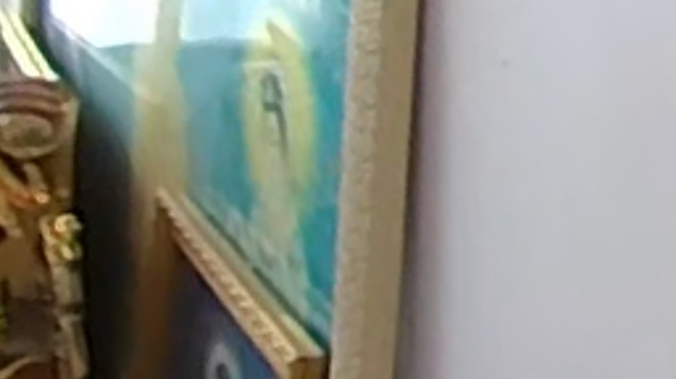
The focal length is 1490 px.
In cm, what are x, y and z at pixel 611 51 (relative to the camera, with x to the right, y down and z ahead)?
(9.8, -5.0, 54.6)

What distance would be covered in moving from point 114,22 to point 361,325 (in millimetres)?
830

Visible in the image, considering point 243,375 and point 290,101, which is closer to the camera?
point 290,101

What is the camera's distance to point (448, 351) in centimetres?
72.1

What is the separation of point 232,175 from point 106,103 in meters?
0.32

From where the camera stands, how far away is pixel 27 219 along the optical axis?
102.9 cm

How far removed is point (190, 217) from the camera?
100.3cm

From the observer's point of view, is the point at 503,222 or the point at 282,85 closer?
the point at 503,222

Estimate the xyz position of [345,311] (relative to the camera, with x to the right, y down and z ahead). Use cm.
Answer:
(0.4, 6.2, 75.9)

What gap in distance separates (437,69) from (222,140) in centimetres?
35.0

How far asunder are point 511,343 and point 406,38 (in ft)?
0.49

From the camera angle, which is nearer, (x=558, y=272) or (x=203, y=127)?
(x=558, y=272)

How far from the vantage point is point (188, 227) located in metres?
0.99

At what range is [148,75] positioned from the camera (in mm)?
1218

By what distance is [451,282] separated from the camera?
713mm

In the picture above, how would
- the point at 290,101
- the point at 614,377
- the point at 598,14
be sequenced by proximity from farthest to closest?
the point at 290,101
the point at 614,377
the point at 598,14

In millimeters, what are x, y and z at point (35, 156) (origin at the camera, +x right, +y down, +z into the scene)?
(-213, -23, 1045)

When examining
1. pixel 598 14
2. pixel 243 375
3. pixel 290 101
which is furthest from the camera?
pixel 243 375

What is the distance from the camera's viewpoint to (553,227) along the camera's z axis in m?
0.63

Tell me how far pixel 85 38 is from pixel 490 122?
84.0cm

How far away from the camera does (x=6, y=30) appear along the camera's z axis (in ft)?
5.02

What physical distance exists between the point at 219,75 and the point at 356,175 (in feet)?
1.10

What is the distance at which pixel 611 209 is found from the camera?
0.58m
